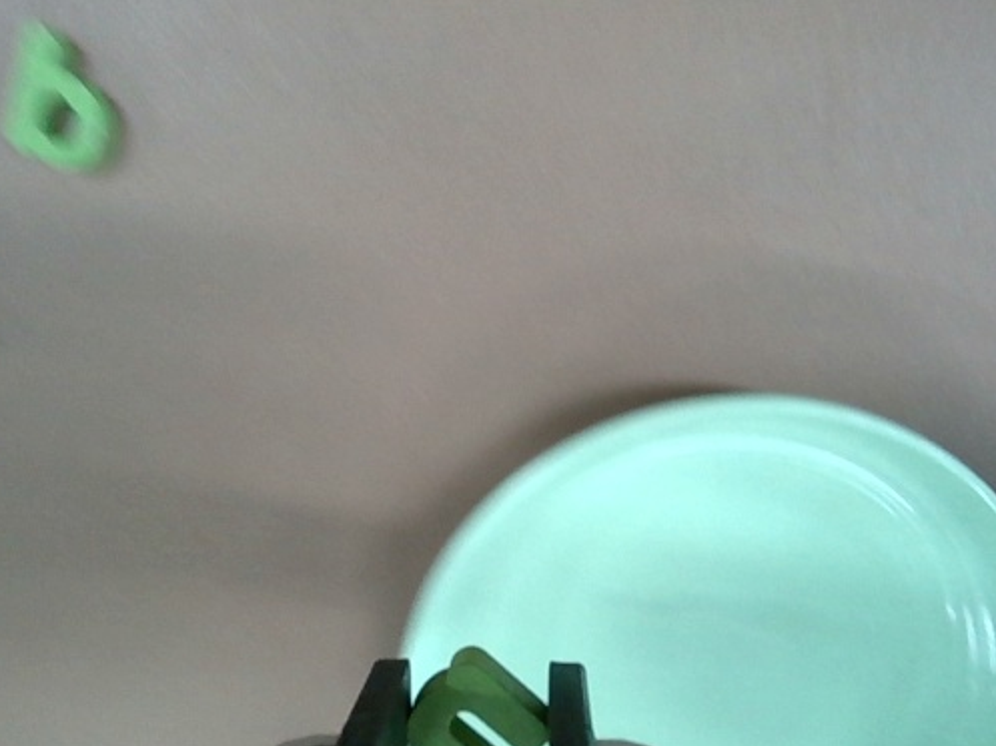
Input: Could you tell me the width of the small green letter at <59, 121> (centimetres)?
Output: 2.6 cm
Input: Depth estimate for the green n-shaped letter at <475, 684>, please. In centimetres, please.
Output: 15.1 cm
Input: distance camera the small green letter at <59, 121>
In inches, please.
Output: 8.4 in
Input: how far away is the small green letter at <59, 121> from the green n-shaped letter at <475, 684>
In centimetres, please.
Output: 19.1 cm
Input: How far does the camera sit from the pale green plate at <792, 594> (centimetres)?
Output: 24.4 cm
